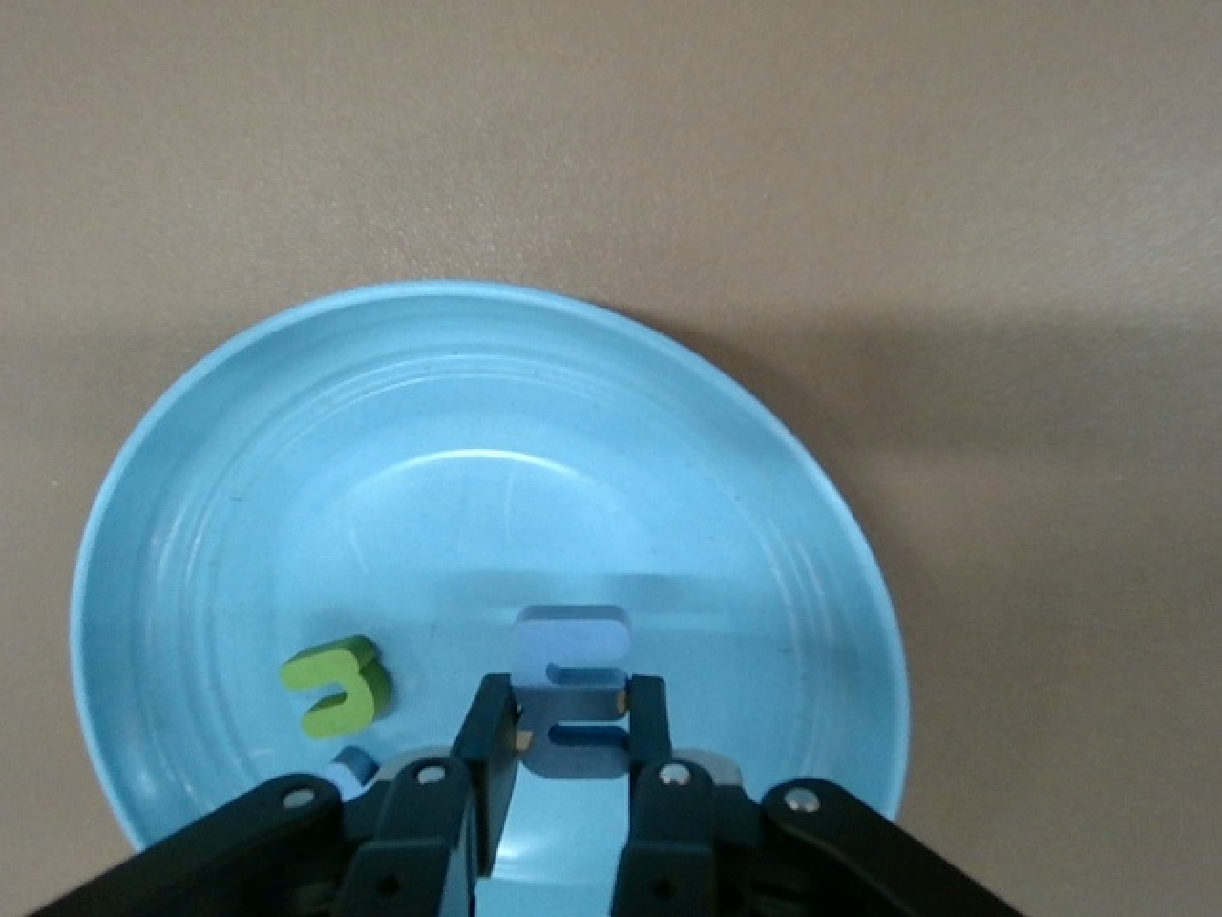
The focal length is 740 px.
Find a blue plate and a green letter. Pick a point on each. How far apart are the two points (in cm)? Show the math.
Blue plate: pixel (478, 442), depth ≈ 18.0 cm
Green letter: pixel (367, 692), depth ≈ 18.9 cm
Offset in the image plane ≈ 7.1 cm
Depth offset = 18.9 - 18.0 = 0.9 cm
Total distance = √(offset in the image plane² + depth offset²) = √(7.1² + 0.9²) = 7.2 cm
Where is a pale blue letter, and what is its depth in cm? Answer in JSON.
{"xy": [571, 640], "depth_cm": 15.1}
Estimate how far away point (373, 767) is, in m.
0.201
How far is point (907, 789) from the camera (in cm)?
19.0
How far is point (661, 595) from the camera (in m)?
0.182
